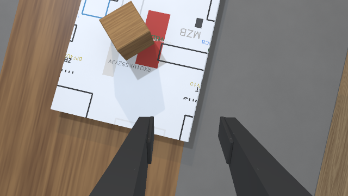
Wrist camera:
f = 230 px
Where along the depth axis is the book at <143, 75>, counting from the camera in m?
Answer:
0.262
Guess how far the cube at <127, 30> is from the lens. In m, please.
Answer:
0.229
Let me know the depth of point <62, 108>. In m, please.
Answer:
0.262
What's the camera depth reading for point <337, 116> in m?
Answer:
1.091
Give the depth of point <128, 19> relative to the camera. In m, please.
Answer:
0.230
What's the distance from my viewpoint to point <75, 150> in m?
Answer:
0.270
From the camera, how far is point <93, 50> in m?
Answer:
0.268
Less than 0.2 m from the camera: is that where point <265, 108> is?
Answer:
nope
